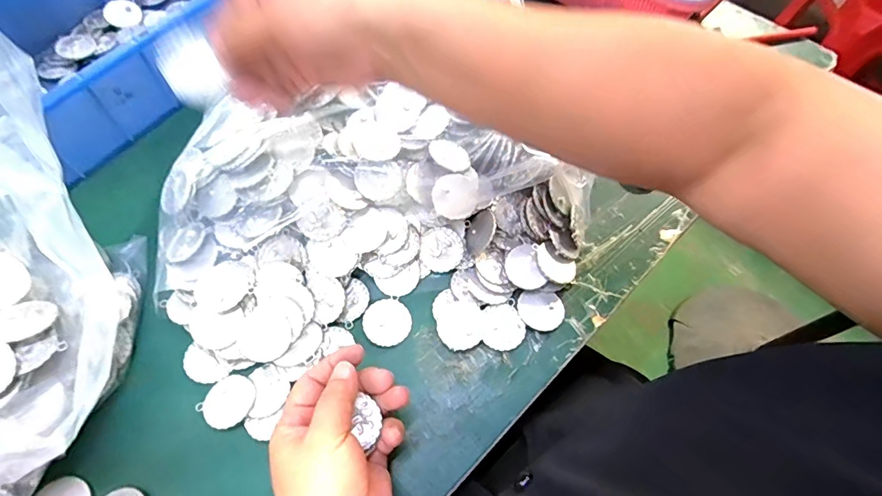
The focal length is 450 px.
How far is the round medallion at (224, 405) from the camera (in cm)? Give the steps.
Endpoints: (244, 376), (212, 428)
Actual size ≈ 4.4 cm
Apparent size = √((244 - 212)² + (428 - 376)²) = 61 px
Depth = focal length × actual size / apparent size = 450 × 4.4 / 61 = 32.5 cm
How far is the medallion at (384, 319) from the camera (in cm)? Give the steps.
Endpoints: (361, 322), (412, 322)
Actual size ≈ 4.1 cm
Apparent size = 412 - 361 = 51 px
Depth = focal length × actual size / apparent size = 450 × 4.1 / 51 = 36.2 cm
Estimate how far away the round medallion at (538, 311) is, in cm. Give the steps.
Endpoints: (517, 310), (565, 310)
Actual size ≈ 3.9 cm
Apparent size = 565 - 517 = 48 px
Depth = focal length × actual size / apparent size = 450 × 3.9 / 48 = 36.6 cm
